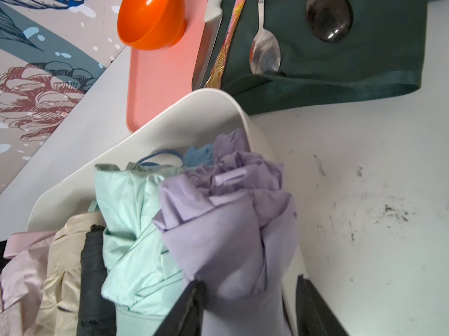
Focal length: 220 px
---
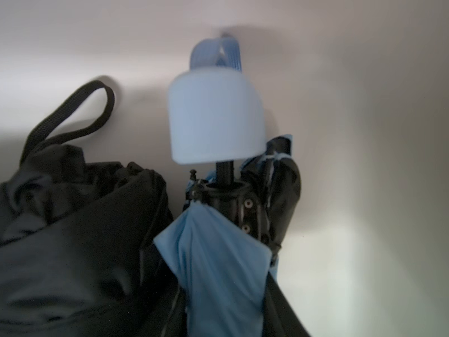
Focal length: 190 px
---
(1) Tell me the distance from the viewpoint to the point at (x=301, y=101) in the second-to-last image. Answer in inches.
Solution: 8.3in.
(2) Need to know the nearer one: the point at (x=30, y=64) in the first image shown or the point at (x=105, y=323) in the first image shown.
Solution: The point at (x=105, y=323) in the first image shown.
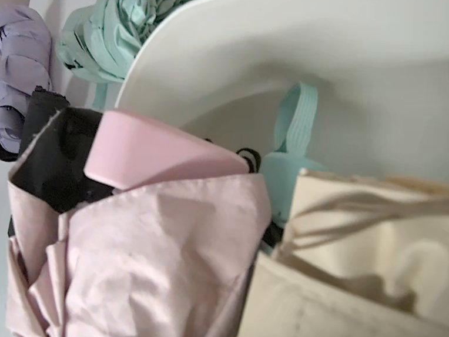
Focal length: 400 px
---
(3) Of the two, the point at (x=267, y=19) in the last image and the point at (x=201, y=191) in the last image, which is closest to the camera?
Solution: The point at (x=201, y=191) in the last image.
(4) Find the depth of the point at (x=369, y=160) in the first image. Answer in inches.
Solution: 6.8in.
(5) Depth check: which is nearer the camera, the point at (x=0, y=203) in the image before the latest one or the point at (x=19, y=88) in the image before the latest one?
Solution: The point at (x=0, y=203) in the image before the latest one.
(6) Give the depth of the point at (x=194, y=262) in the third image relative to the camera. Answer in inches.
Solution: 4.7in.
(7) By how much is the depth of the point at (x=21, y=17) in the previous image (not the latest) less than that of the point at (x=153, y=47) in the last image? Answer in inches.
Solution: 3.8in.
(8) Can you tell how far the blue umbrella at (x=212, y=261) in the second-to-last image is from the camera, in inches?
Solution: 2.7in.
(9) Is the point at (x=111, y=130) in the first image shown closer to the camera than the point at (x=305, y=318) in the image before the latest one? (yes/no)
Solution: No.
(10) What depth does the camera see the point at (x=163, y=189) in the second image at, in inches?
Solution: 3.6in.
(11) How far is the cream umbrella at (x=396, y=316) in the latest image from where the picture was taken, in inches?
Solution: 2.6in.
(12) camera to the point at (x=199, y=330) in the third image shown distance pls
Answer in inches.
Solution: 4.7in.
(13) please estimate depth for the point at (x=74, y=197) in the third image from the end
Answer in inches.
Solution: 13.1in.
